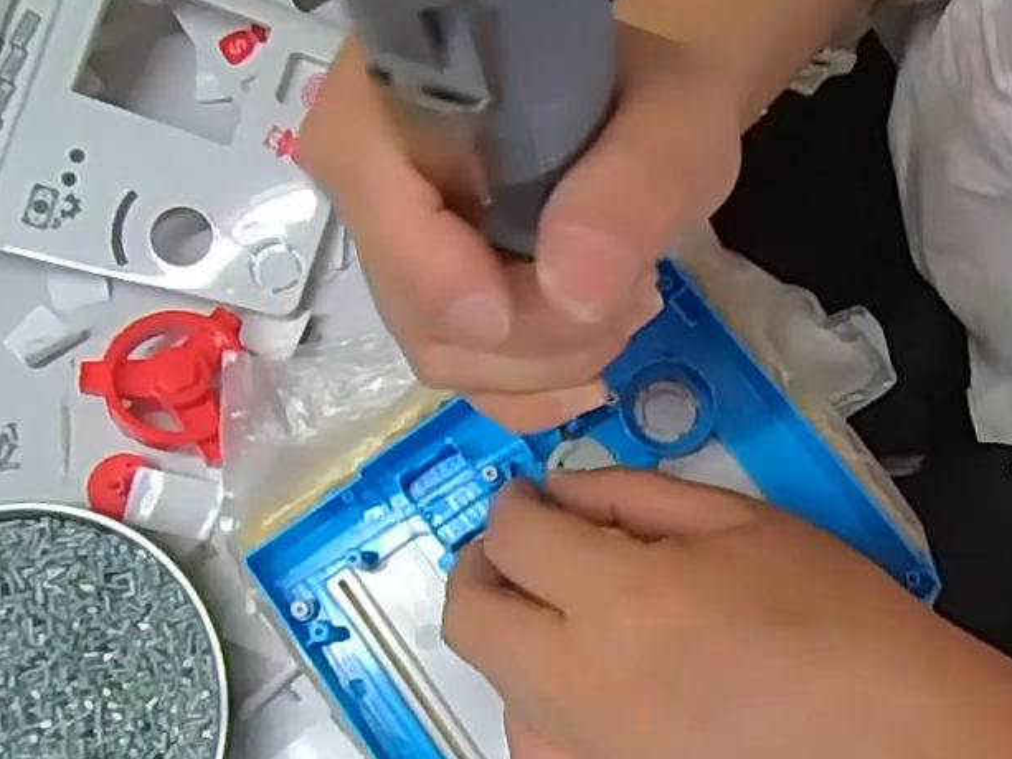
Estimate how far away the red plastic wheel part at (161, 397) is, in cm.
33.2
